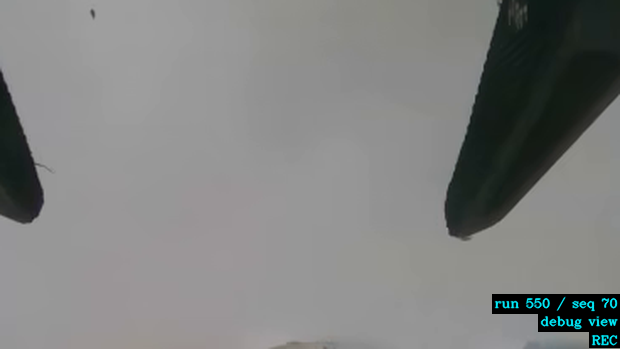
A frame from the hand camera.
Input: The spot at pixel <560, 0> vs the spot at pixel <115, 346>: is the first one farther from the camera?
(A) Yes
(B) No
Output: (B) No
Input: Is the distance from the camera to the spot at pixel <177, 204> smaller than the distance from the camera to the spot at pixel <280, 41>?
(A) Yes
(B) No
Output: (B) No
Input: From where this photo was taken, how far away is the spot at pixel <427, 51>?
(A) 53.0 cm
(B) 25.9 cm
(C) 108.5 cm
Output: (B) 25.9 cm
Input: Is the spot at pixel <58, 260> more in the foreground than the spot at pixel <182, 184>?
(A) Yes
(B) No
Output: (B) No
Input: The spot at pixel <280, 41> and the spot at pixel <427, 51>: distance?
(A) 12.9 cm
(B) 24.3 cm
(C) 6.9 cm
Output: (C) 6.9 cm
